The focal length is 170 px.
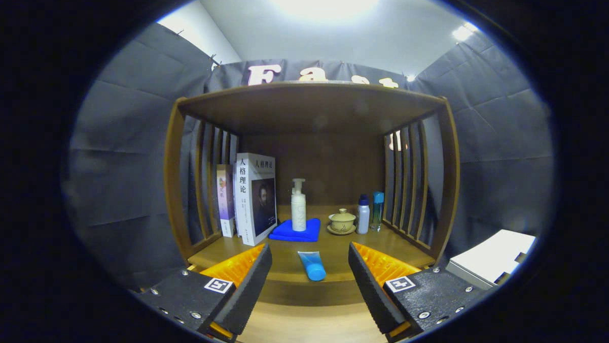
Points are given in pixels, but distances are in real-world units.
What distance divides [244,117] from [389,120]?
0.383 m

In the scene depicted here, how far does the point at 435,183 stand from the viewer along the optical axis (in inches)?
33.91

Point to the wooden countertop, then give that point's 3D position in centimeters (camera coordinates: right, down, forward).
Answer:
(335, 250), at (7.5, 22.4, 36.3)

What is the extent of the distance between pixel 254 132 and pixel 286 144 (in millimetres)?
127

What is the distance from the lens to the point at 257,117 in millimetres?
397

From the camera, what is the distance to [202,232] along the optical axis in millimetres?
340

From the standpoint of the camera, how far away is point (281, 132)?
22.57 inches

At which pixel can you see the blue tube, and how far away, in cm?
[312,265], 25.7 cm

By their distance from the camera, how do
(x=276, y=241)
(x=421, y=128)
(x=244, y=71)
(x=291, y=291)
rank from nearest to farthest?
(x=291, y=291)
(x=421, y=128)
(x=276, y=241)
(x=244, y=71)

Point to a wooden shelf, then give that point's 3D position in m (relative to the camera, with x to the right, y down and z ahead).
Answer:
[309,100], at (0.008, -0.163, 0.307)

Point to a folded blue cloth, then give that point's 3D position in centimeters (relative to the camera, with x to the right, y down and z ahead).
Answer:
(296, 237), at (-2.4, 21.0, 43.2)

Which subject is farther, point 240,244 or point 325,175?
point 325,175

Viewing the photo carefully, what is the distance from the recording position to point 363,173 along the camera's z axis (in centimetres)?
58.0

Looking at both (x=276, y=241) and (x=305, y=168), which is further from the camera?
(x=305, y=168)

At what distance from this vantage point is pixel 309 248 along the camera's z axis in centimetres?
38.0

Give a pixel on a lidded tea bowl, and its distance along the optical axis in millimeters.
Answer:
[342,221], 449 millimeters

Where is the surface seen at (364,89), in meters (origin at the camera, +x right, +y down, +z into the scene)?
(0.103, -0.165, 0.244)

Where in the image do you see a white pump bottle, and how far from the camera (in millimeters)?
[298, 205], 485 millimeters

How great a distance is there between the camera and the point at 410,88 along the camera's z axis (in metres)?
1.157

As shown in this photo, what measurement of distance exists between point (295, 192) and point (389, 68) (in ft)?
5.788

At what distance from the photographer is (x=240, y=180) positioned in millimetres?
387

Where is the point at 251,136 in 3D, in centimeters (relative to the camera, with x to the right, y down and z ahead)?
(-20.2, -15.2, 60.4)

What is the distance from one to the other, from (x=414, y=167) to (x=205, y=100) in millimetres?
506
